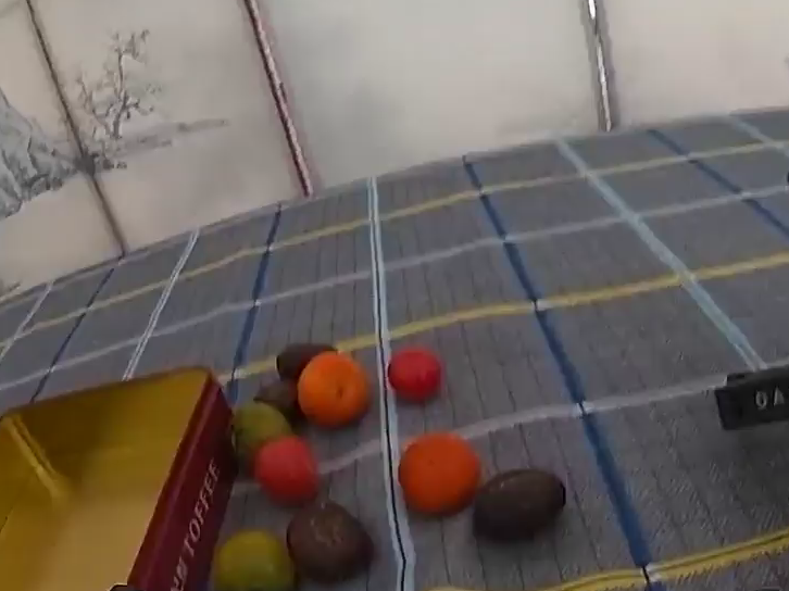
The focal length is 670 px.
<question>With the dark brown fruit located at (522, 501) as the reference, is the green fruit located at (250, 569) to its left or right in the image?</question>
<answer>left</answer>
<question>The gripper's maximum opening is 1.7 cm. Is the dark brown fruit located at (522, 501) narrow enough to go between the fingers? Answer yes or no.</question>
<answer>no</answer>
